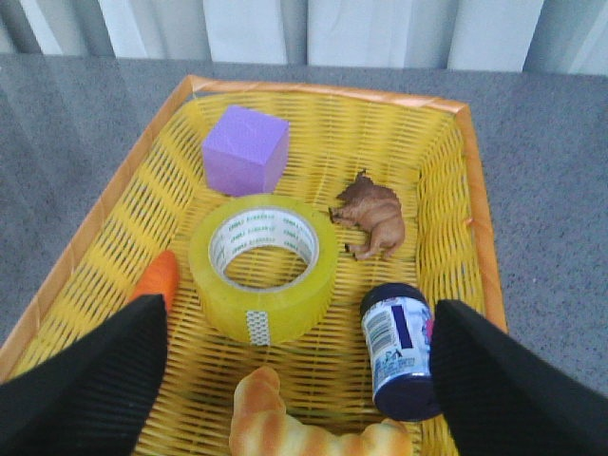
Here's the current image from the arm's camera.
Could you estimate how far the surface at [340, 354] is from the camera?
Roughly 34.4cm.
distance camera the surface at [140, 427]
Roughly 10.0cm.
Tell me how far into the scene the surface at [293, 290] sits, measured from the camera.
It's about 32.2cm away.
